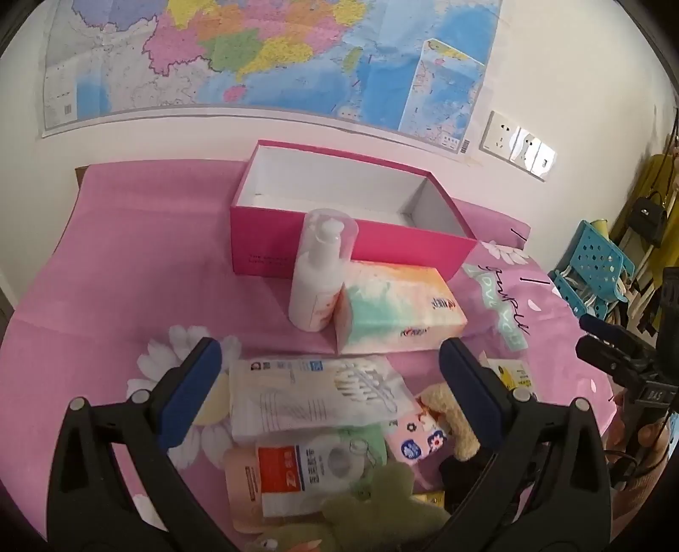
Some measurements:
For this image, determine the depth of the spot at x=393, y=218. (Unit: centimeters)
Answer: 44.2
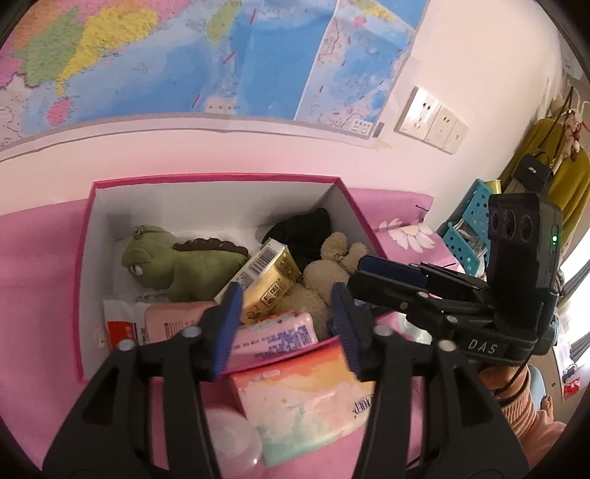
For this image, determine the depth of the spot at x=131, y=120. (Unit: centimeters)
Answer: 17.2
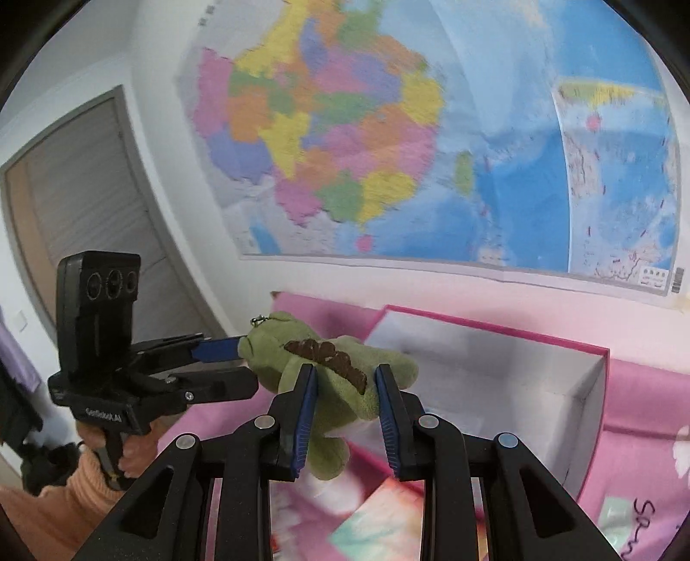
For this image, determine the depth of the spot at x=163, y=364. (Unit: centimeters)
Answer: 17.4
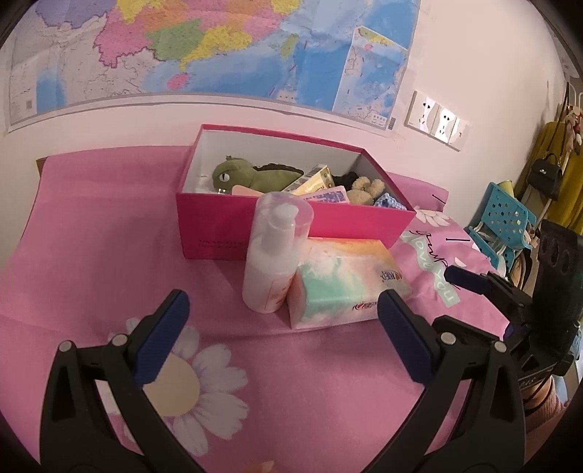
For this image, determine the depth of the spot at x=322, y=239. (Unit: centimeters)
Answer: 23.6
